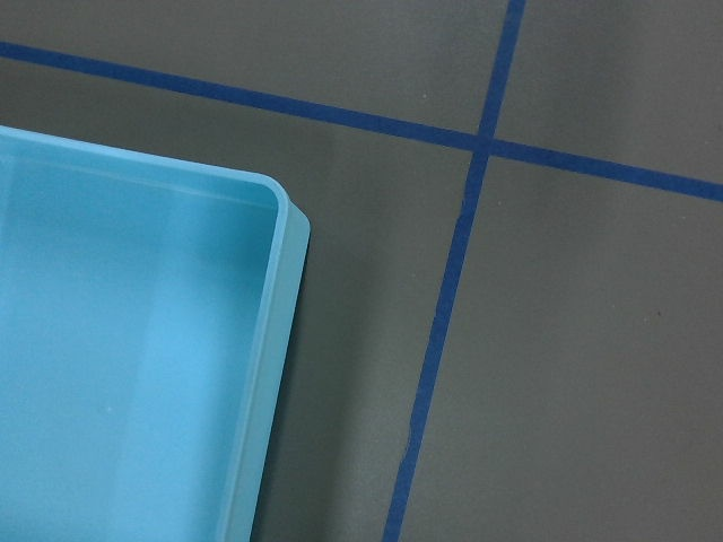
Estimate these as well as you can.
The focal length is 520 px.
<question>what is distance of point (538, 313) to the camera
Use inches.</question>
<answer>13.1 inches</answer>
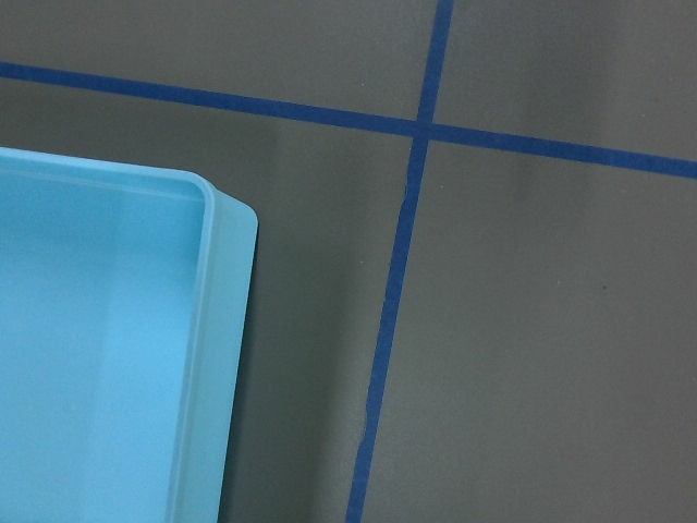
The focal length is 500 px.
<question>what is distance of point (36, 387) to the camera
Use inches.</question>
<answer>13.9 inches</answer>
